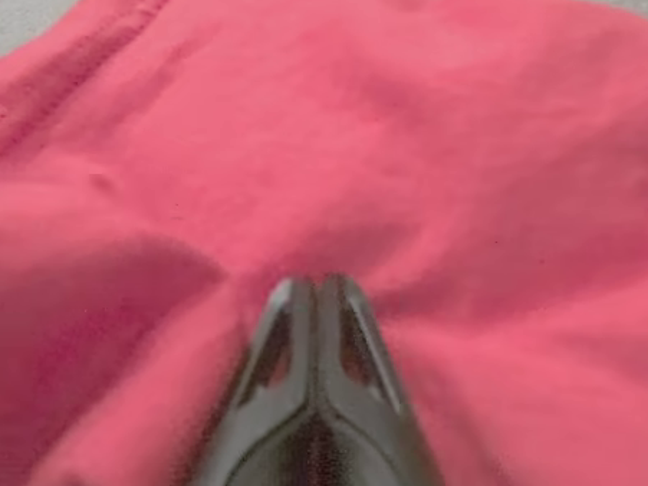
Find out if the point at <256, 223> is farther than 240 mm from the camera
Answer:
no
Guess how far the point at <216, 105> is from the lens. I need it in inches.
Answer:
5.2 in
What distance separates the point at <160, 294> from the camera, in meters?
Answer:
0.101 m
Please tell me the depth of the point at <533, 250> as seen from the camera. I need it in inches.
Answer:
3.8 in
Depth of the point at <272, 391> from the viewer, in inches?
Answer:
3.2 in
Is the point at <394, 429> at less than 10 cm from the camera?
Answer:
yes
